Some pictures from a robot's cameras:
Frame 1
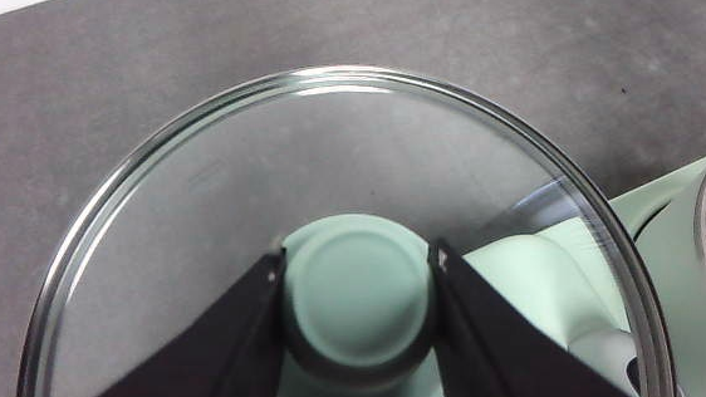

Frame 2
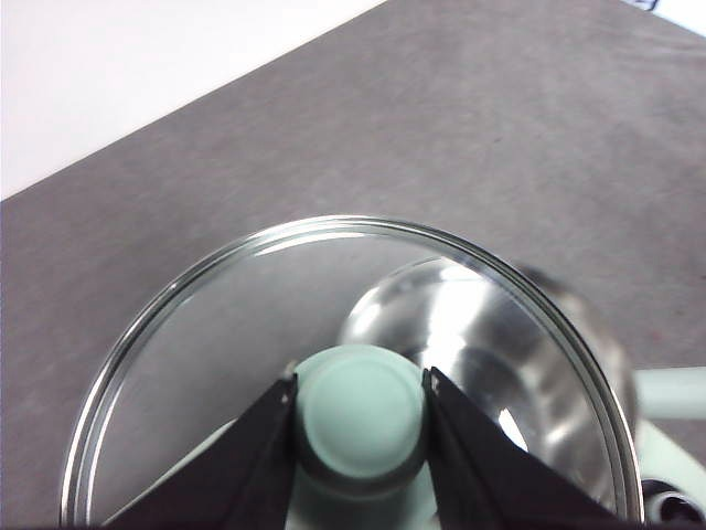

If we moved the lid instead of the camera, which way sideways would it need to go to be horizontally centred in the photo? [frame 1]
right
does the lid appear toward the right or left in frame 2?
right
